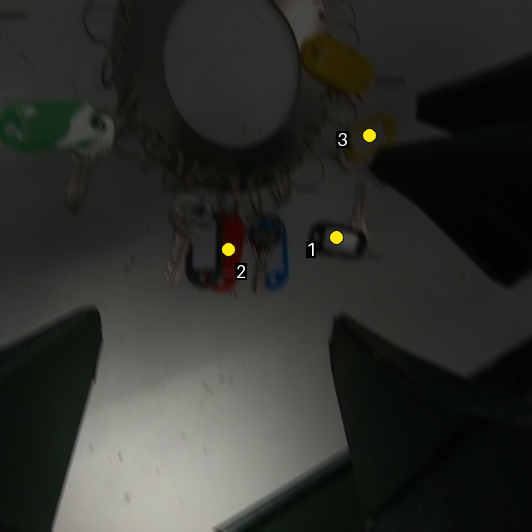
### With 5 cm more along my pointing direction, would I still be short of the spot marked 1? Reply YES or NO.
YES

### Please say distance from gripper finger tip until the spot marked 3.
21.2 cm

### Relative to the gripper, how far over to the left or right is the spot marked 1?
right 7.8 cm

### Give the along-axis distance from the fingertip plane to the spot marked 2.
9.7 cm

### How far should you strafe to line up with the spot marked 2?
right 0.4 cm

